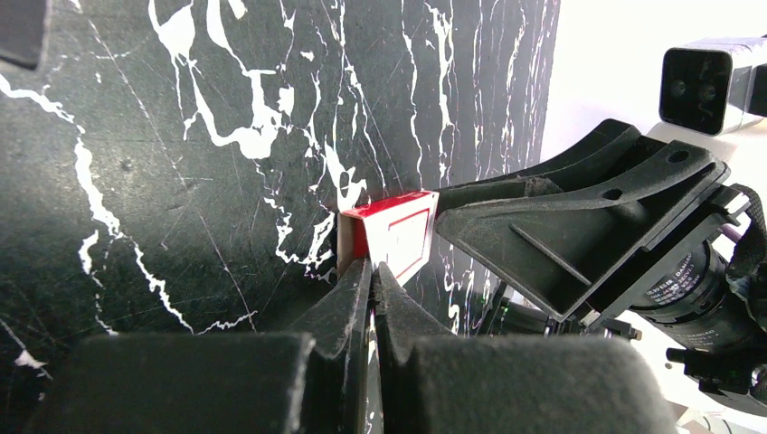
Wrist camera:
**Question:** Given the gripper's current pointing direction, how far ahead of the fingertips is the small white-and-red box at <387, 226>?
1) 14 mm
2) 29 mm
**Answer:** 1

